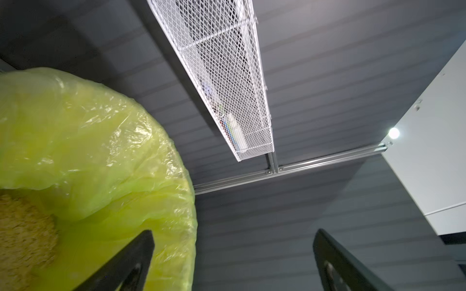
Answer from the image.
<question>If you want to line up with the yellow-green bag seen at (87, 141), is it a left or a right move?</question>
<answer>Left, as far as I can tell.</answer>
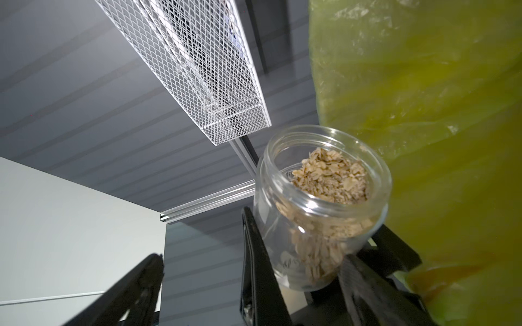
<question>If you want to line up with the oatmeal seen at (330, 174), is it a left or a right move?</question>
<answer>Right, as far as I can tell.</answer>
